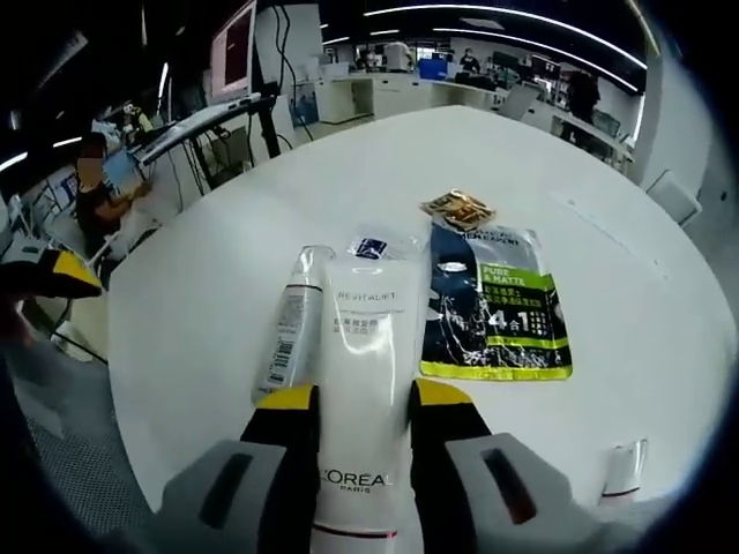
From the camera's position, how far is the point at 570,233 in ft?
0.725

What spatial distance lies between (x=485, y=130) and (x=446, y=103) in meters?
2.147

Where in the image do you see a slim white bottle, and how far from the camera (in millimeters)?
(295, 328), 140 millimeters

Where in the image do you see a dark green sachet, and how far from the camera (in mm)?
(493, 302), 169 mm

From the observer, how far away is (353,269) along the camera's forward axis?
0.466 ft

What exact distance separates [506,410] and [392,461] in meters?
0.084

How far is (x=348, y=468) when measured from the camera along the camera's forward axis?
85 mm

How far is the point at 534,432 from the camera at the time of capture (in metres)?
0.105

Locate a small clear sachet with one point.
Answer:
(374, 245)

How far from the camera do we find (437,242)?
0.717 feet

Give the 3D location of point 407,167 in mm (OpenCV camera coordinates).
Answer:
(60, -161, 330)

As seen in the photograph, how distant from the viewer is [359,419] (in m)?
0.093

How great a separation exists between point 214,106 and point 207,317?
22.59 inches

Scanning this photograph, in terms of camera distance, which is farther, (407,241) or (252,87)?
(252,87)

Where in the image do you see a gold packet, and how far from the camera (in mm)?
(461,209), 250 mm

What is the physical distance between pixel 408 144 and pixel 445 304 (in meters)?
0.349

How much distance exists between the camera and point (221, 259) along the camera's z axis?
0.233 metres

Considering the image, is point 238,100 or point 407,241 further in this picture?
point 238,100

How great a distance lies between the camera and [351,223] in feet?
0.820

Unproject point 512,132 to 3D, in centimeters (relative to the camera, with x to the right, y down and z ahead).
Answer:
(40.8, -40.8, 50.3)

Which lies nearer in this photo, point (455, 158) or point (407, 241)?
point (407, 241)
